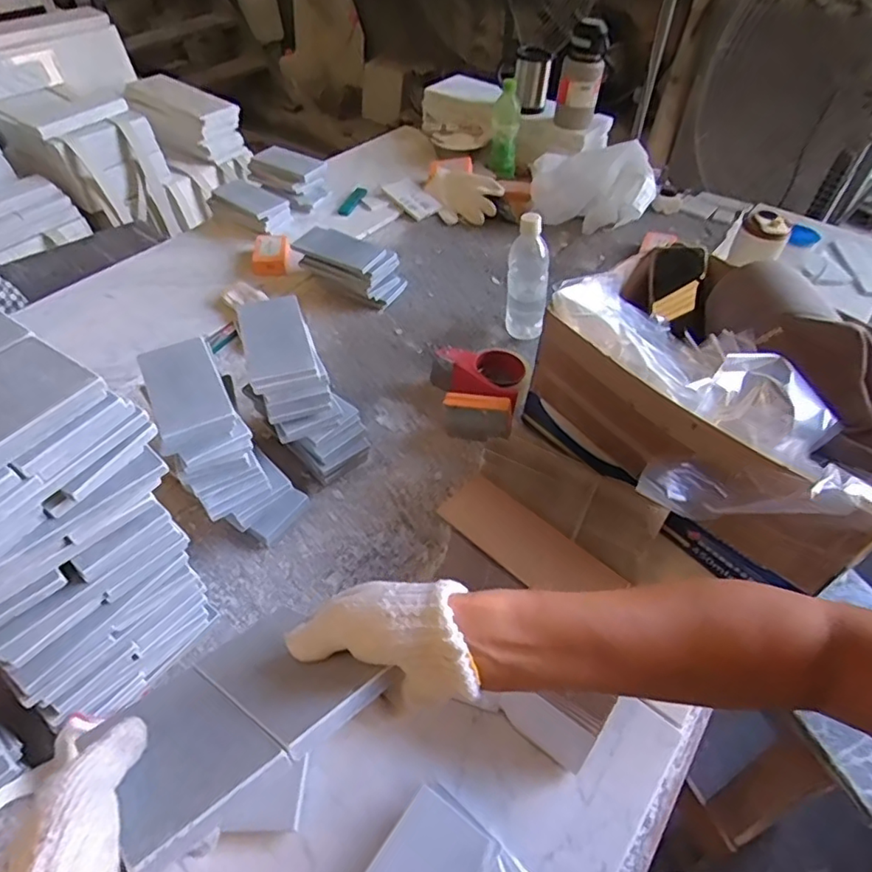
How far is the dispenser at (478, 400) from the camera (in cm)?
87.4
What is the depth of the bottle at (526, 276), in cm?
96.0
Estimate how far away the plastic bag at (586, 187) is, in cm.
121.1
